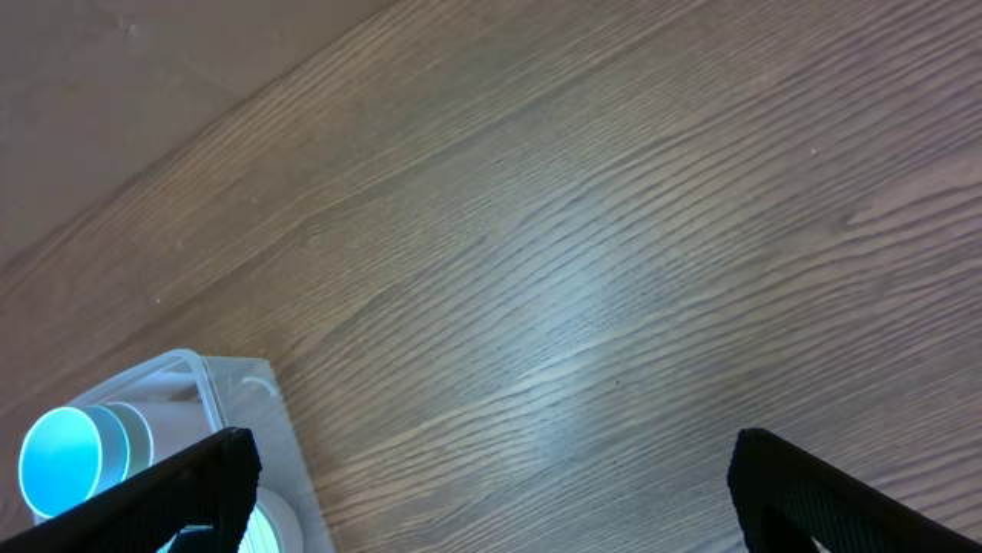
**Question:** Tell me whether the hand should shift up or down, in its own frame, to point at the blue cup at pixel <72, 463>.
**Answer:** down

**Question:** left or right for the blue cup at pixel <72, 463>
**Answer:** left

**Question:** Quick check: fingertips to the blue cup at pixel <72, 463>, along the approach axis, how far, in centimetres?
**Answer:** 20

